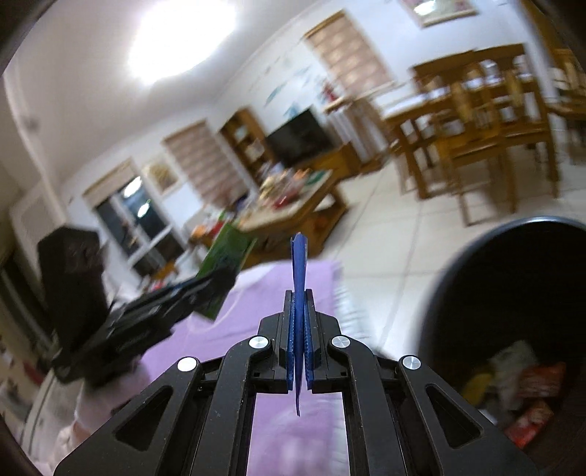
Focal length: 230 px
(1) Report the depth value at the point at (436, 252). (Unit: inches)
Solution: Around 45.8 in
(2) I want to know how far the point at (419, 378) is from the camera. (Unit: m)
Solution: Around 0.062 m
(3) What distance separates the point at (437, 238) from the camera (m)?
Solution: Around 1.245 m
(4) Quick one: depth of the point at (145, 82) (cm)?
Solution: Around 187.5 cm
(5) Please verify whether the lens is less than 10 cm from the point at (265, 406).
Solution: No
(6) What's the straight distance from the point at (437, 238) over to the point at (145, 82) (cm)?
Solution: Around 356.2 cm
